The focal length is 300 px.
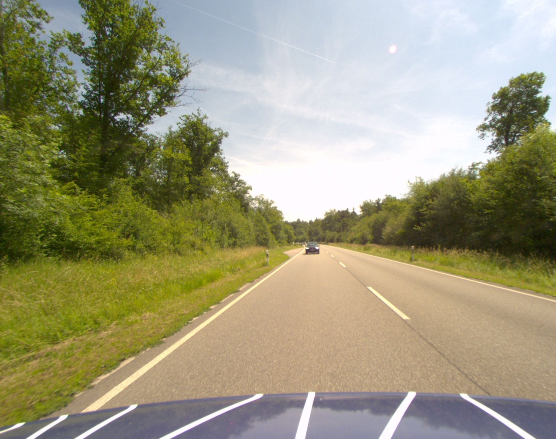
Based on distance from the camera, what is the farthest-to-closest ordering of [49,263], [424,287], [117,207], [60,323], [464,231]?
[464,231]
[117,207]
[49,263]
[424,287]
[60,323]

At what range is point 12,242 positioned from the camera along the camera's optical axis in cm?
925

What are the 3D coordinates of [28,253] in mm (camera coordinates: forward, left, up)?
(10529, 7913, -1168)

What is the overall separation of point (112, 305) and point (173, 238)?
566 inches

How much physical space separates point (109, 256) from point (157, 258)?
12.3ft

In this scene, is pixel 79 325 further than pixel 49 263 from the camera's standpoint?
No

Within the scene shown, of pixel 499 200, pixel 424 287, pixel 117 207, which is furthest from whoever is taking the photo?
pixel 499 200

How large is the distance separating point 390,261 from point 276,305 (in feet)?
50.7

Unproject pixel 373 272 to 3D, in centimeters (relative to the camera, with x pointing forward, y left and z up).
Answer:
(1407, -478, -266)

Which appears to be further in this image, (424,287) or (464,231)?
(464,231)

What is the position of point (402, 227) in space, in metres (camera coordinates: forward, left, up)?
(39.81, -17.61, -1.15)

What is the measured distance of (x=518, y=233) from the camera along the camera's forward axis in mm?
15617

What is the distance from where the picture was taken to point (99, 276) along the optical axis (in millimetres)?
10911

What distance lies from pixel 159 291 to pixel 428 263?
1512 centimetres

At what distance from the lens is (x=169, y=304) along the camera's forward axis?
918cm

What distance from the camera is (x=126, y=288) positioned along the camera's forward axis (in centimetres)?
942

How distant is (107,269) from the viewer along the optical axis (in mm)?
12231

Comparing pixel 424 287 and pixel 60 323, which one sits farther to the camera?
pixel 424 287

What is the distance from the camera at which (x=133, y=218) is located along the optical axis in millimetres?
18431

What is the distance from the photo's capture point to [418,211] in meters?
30.1

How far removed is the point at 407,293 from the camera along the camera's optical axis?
8.39 m

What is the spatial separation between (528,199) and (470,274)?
619cm

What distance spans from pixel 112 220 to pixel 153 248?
2922mm
